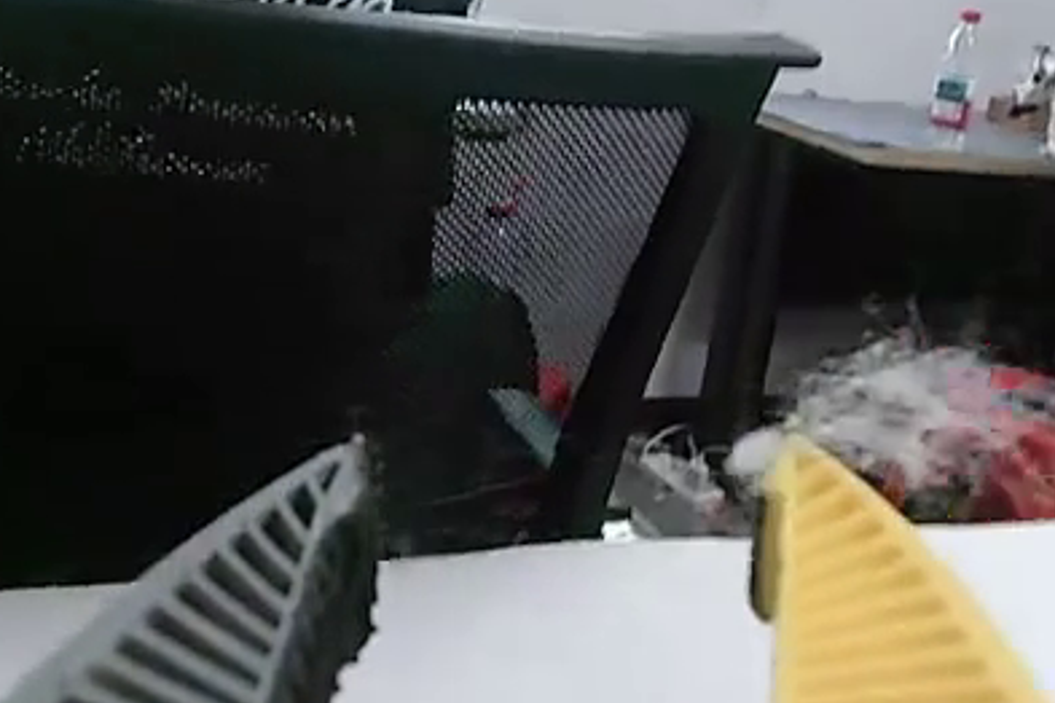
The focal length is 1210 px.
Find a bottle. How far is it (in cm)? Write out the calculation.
Position in the image: (954, 81)
Endpoints: (948, 126), (967, 13)
Apparent span = √((967 - 948)² + (126 - 13)²) = 115 px
Actual span ≈ 17.7 cm
Distance = focal length × actual span / apparent span = 1210 × 17.7 / 115 = 186.2 cm
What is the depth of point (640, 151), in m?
0.531
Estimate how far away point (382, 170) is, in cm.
48.8
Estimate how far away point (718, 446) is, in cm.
222.8
